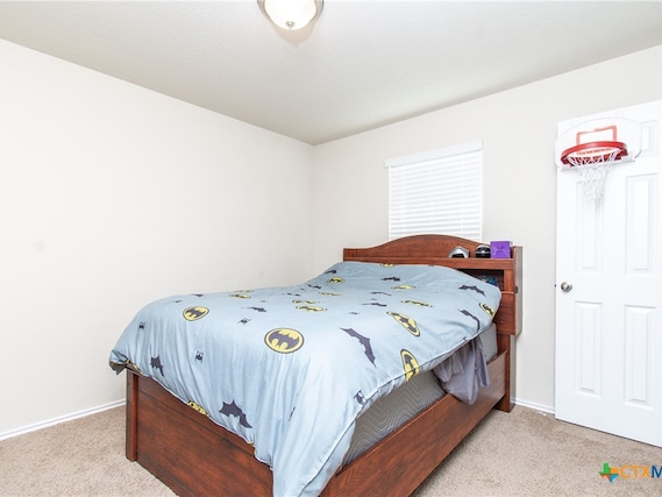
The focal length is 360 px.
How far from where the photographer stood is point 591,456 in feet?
6.37

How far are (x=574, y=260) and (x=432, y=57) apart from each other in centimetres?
159

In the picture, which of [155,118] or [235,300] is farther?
[155,118]

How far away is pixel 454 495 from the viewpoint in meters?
1.60

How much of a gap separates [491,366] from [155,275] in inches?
97.7

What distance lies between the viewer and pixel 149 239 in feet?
9.01

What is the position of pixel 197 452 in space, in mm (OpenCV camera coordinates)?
(-543, 825, 1447)

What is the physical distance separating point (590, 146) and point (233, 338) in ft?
7.50

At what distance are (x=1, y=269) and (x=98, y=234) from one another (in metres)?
0.55

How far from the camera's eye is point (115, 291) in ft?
8.41

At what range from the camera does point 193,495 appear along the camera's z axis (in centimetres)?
148

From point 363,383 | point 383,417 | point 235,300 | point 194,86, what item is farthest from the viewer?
point 194,86

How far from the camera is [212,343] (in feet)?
4.54

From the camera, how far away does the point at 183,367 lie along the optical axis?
4.81 ft

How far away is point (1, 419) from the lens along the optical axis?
210 centimetres

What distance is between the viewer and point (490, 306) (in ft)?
7.22

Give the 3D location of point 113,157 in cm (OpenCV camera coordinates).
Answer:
(-157, -65, 256)

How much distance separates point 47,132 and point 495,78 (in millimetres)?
3013

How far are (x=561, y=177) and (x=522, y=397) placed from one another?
1585 mm

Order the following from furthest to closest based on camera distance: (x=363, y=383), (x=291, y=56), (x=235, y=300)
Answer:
(x=291, y=56)
(x=235, y=300)
(x=363, y=383)

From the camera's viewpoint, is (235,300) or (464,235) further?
(464,235)

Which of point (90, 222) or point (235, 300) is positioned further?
point (90, 222)

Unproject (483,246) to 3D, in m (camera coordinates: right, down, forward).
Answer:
(1.12, -0.02, 2.66)
